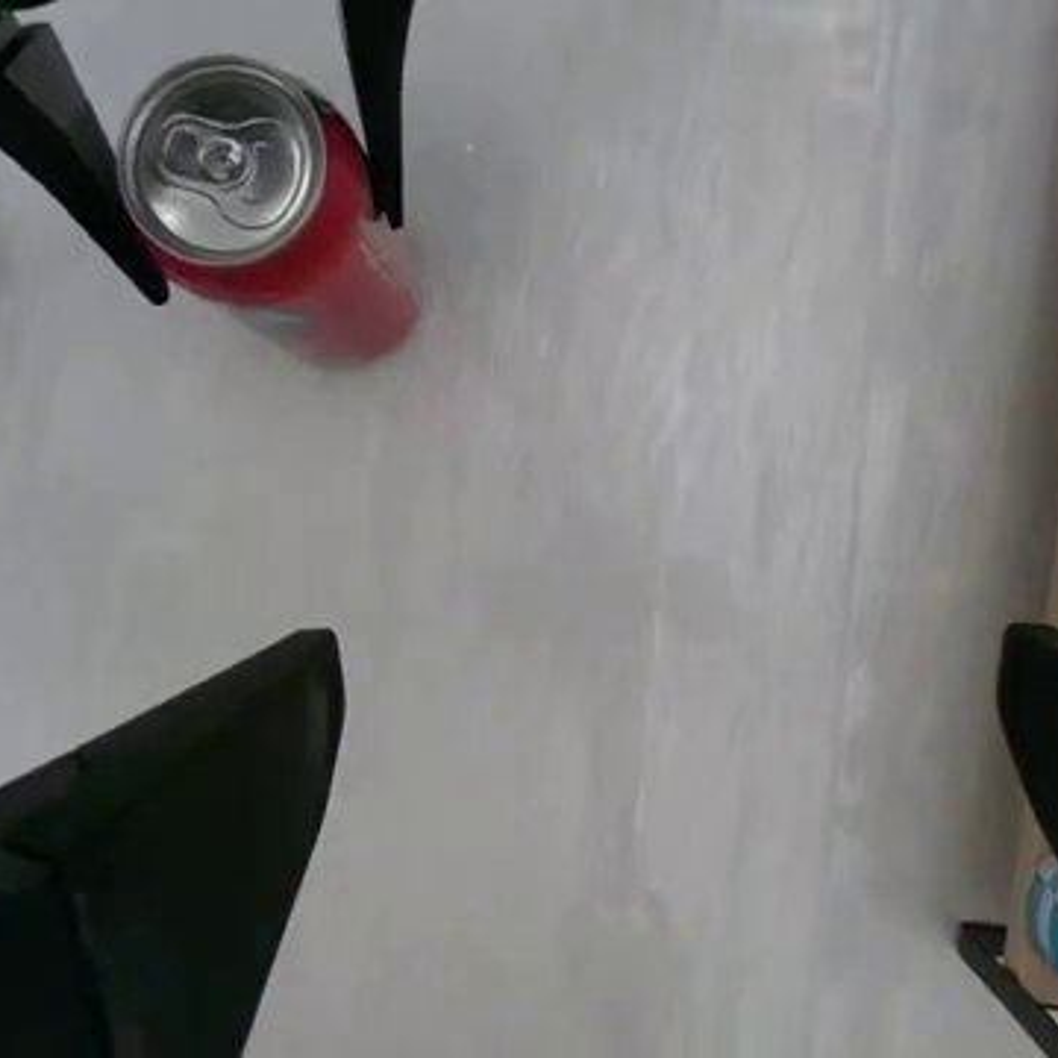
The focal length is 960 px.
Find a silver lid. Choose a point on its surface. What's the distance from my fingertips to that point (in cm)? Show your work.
Where the fingertips would meet: pixel (674, 692), depth ~ 10.9 cm
Silver lid: pixel (221, 136), depth ~ 24.0 cm
Ahead = object depth - fingertip depth = 24.0 - 10.9 = 13.1 cm
Right of the fingertips ~ -10.2 cm
Down from the fingertips ~ -11.8 cm
Straight-line distance = sqrt(ahead**2 + right**2 + down**2) = sqrt(13.1**2 + (-10.2)**2 + (-11.8)**2) = 20.4 cm
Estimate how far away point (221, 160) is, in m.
0.240
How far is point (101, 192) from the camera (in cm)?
24.3
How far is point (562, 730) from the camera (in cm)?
36.0
